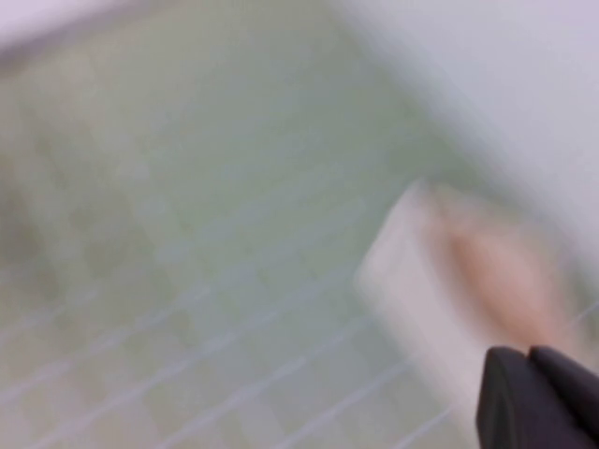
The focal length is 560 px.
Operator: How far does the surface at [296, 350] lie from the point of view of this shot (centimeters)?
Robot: About 45.6 cm.
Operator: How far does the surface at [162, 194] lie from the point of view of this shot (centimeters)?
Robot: About 51.7 cm.
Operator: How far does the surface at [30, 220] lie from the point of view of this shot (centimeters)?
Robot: About 49.6 cm.
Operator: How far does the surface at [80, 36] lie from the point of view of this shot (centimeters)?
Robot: About 61.3 cm.
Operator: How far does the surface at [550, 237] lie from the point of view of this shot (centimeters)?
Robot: About 52.3 cm.
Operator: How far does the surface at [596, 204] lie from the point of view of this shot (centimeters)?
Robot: About 51.4 cm.
